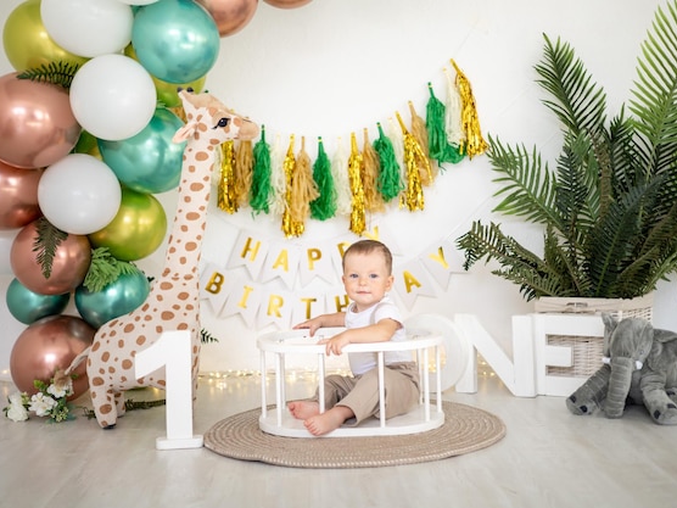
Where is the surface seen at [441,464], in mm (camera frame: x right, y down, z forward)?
(247, 506, 2037)

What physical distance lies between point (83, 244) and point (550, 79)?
6.37ft

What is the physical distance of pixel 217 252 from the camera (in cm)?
356

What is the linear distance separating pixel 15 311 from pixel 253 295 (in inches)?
37.5

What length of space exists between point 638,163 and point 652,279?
50cm

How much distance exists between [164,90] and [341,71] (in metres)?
0.88

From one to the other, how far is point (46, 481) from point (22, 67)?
1474mm

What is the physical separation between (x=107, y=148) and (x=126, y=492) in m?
1.28

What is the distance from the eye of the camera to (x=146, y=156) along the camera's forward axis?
277cm

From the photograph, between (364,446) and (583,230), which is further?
(583,230)

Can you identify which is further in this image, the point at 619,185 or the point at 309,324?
the point at 619,185

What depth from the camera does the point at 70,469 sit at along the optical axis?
2.12 metres

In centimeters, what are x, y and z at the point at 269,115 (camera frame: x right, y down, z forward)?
(-29, -58, 357)

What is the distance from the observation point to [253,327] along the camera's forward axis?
11.7 feet

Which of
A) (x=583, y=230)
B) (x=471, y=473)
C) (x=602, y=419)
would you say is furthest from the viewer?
(x=583, y=230)

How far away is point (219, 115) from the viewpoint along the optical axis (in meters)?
2.59

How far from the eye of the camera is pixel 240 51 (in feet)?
11.7

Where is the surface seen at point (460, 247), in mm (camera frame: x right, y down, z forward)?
(476, -24, 3300)

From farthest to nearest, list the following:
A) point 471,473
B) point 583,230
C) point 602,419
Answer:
1. point 583,230
2. point 602,419
3. point 471,473

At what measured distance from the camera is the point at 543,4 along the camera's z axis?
3567 mm

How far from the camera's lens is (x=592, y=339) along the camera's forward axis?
2.87 m

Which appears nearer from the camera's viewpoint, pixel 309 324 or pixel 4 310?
pixel 309 324

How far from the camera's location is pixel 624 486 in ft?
5.95
